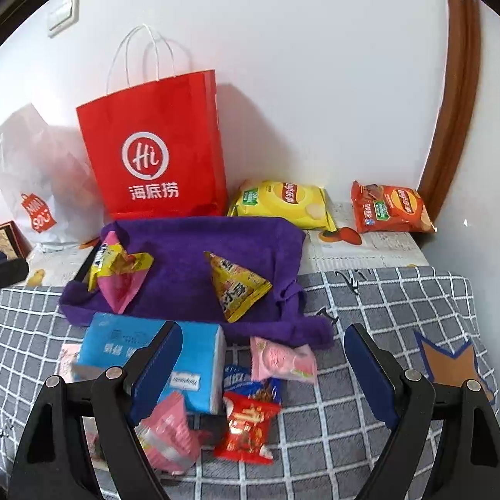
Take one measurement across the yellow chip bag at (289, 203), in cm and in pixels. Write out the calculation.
Real size ≈ 17.1 cm
Edge pixels: (237, 194), (329, 211)
Size in pixels = √((329 - 237)² + (211 - 194)²) = 94 px
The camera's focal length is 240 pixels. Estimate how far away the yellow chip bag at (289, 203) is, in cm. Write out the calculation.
Distance = focal length · real size / size in pixels = 240 · 17.1 / 94 = 43.7 cm
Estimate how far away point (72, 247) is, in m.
0.388
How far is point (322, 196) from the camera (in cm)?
44.1
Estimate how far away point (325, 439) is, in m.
0.182
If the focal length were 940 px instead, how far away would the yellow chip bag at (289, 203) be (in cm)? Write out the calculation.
Distance = focal length · real size / size in pixels = 940 · 17.1 / 94 = 171.0 cm
